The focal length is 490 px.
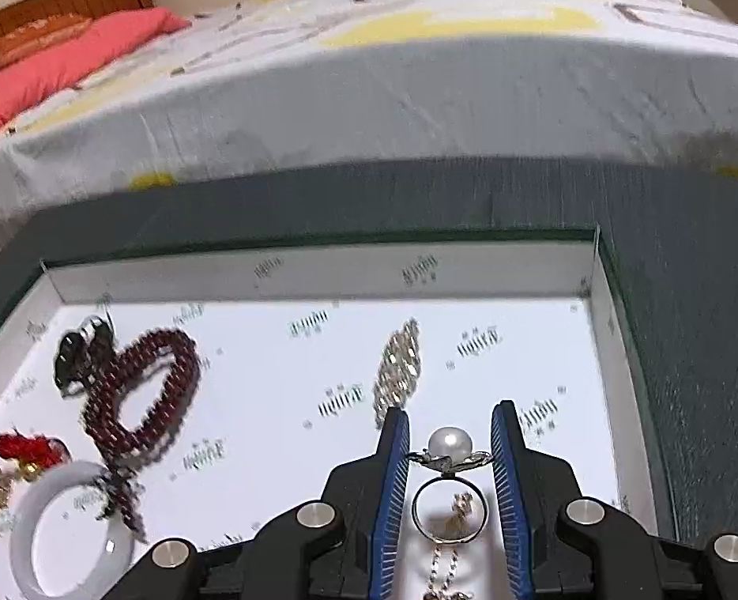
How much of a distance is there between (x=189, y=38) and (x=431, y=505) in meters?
1.165

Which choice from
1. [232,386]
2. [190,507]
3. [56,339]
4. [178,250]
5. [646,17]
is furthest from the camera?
[646,17]

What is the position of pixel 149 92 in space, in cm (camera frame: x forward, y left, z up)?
(48.1, 26.0, 23.3)

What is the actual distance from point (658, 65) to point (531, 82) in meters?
0.101

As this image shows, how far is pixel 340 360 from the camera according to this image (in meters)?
0.198

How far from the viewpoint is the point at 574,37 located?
30.3 cm

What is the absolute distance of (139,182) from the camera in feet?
1.591

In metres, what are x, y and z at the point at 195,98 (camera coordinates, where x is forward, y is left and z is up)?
(0.433, 0.179, 0.197)

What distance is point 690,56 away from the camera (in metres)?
0.271

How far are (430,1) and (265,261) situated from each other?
565 millimetres

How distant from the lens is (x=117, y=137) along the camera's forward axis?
483 millimetres

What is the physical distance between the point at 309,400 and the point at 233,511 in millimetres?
53

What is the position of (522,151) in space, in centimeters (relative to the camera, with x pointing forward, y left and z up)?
(35.1, -11.7, 11.7)

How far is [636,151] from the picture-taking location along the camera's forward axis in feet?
1.049

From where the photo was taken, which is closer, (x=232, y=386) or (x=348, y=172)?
(x=232, y=386)

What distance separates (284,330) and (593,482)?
0.476 ft

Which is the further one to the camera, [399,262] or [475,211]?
[475,211]

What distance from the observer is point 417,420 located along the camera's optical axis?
16.9 cm

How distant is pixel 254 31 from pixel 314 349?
2.390ft

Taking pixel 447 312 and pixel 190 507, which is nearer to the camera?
pixel 190 507

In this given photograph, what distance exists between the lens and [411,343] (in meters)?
0.192

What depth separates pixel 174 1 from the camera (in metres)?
1.746

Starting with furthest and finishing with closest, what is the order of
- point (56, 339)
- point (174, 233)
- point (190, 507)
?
point (174, 233), point (56, 339), point (190, 507)
